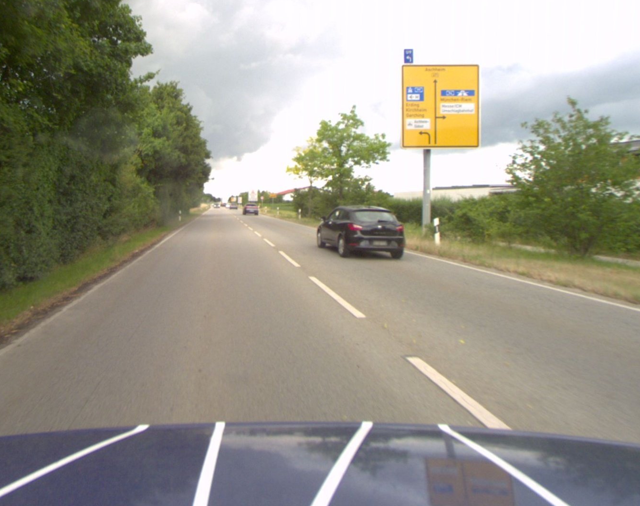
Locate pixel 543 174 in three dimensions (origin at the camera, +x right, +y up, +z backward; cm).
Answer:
(528, 203, -1220)

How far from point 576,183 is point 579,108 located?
1765mm

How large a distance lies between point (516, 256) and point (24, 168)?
523 inches

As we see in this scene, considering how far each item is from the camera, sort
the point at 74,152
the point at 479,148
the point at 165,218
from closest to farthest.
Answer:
the point at 74,152, the point at 479,148, the point at 165,218

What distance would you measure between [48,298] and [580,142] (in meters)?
11.6

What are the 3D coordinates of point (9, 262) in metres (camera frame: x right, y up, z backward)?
(-5.46, -0.22, -6.69)

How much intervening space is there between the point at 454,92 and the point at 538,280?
12.0 metres

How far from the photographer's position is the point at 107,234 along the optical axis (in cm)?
1282

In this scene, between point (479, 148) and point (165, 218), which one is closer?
point (479, 148)

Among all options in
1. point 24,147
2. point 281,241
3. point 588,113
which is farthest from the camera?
point 281,241

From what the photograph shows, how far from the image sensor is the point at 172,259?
40.0ft

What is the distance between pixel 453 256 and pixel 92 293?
943 cm

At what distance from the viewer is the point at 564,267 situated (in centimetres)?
1155

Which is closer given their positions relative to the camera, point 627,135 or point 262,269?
point 262,269

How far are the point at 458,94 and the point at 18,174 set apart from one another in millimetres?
17675

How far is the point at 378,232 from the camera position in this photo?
35.2ft

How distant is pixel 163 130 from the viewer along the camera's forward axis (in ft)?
67.5

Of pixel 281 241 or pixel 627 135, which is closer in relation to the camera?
pixel 627 135

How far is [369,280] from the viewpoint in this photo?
30.8ft

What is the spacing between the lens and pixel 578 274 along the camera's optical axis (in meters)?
10.6

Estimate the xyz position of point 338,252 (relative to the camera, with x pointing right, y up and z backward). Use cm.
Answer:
(40, 5, -1416)

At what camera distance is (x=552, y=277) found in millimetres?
10262

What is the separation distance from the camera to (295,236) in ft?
65.5
